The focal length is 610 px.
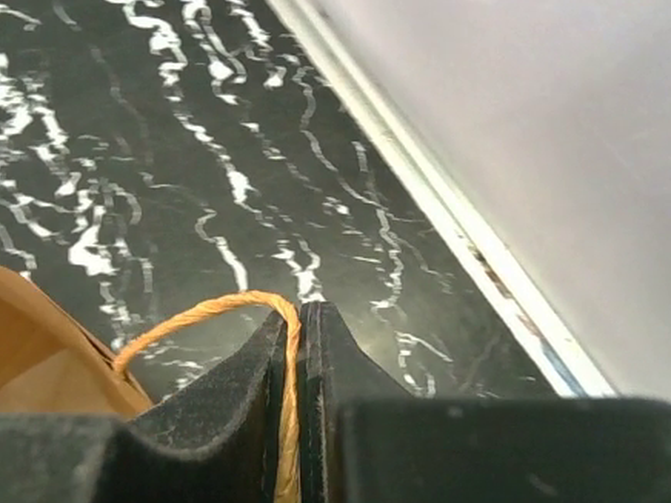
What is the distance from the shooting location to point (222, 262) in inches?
17.86

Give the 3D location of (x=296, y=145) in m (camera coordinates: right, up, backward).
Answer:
(-0.032, 0.085, -0.487)

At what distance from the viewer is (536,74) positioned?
32.9cm

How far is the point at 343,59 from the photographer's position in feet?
1.703

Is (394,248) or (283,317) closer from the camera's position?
(283,317)

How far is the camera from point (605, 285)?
383mm

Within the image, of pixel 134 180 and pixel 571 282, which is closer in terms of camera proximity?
pixel 571 282

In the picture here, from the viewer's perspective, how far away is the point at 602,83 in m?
0.286

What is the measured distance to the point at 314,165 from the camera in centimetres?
48.1

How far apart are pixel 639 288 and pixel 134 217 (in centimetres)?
35.4

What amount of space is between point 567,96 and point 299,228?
0.219 meters

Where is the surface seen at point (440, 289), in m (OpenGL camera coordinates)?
(0.078, -0.028, -0.447)

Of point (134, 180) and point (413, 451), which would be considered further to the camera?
point (134, 180)

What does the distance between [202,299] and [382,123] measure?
20.2cm

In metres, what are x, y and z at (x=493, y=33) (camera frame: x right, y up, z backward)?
(0.090, 0.125, -0.345)

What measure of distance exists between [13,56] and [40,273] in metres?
0.204

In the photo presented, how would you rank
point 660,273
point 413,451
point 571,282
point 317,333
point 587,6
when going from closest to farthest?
point 413,451
point 317,333
point 587,6
point 660,273
point 571,282

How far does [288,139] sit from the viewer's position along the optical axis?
0.488m

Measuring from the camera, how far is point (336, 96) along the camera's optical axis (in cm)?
50.2

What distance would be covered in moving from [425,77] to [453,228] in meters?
0.116

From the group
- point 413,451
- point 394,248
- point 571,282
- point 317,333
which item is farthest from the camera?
point 394,248

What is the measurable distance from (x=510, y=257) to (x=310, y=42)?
0.249 meters

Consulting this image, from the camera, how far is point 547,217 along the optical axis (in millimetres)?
400
